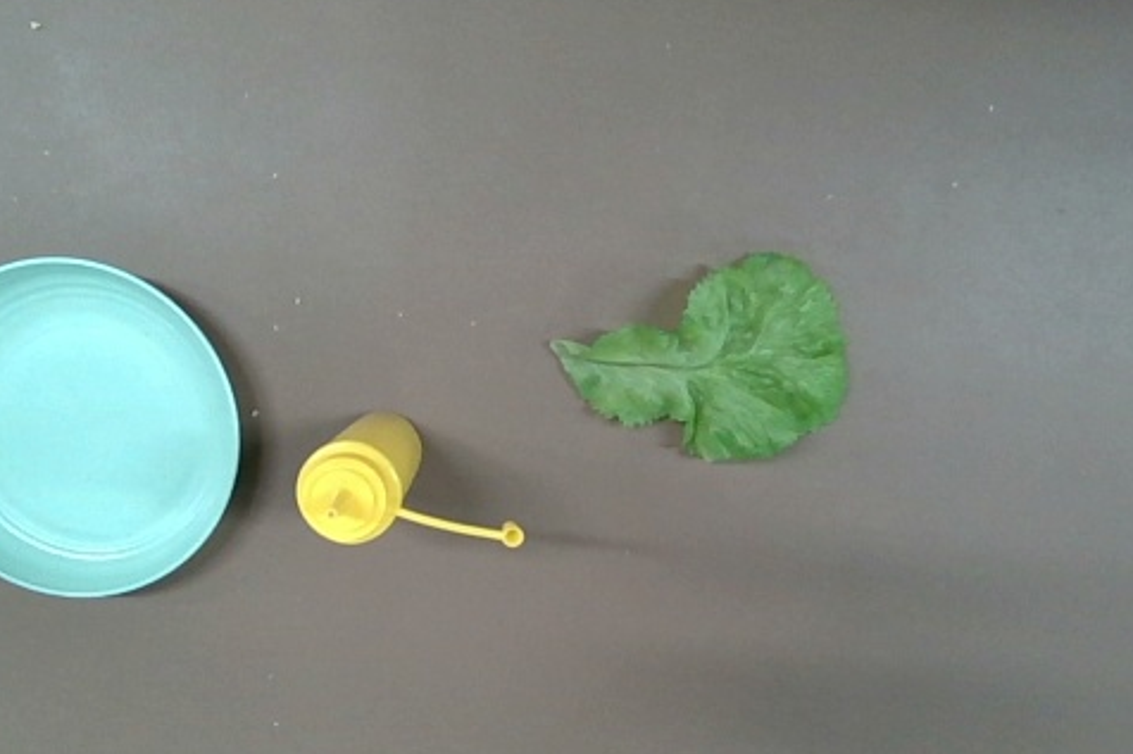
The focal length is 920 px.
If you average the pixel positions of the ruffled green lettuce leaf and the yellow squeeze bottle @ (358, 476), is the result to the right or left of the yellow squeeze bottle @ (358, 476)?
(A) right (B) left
(A)
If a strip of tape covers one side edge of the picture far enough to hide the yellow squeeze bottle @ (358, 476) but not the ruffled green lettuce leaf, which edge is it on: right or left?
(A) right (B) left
(B)
